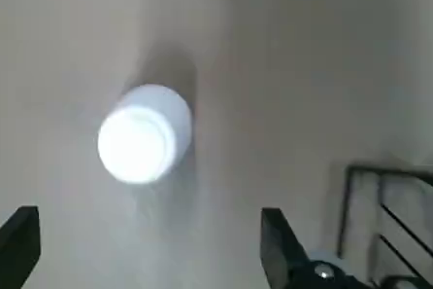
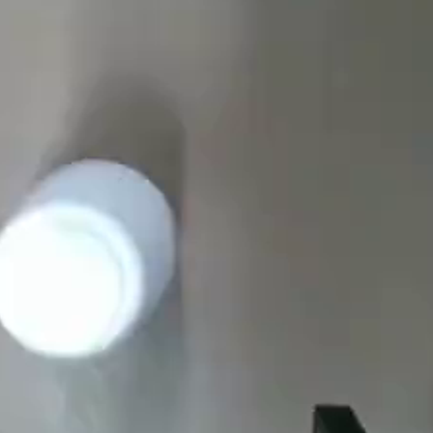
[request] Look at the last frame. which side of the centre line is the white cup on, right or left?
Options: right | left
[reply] left
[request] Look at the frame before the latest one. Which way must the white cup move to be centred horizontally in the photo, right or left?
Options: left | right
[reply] right
